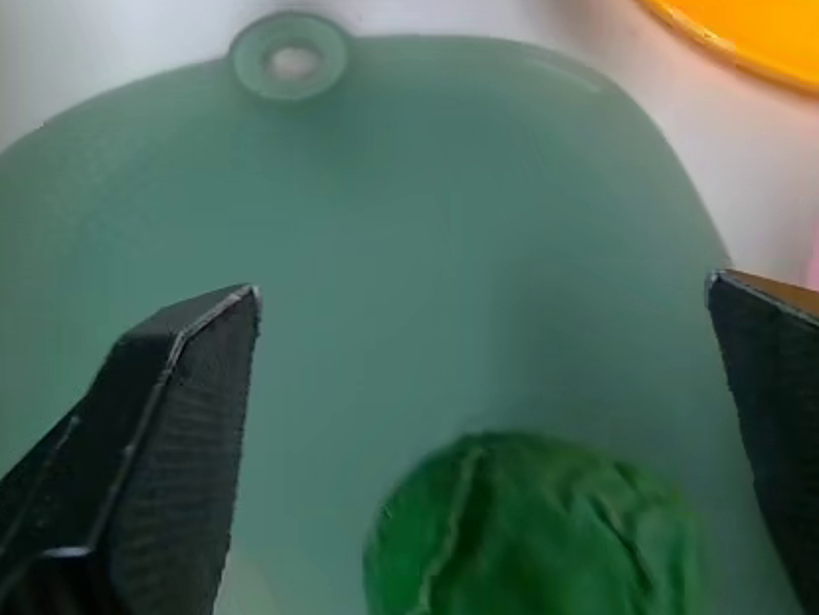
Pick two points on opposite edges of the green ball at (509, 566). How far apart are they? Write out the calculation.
Physical size ~ 6.2 cm
Endpoints: (363, 566), (701, 566)
Size in pixels = 701 - 363 = 338 px
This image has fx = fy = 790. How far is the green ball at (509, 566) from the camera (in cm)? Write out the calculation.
Depth = focal length * physical size / size in pixels = 790 * 6.2 / 338 = 14.5 cm
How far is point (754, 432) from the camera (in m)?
0.09
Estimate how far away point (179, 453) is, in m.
0.07
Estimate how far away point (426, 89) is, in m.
0.23
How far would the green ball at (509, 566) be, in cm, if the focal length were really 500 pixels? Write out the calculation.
Depth = focal length * physical size / size in pixels = 500 * 6.2 / 338 = 9.2 cm
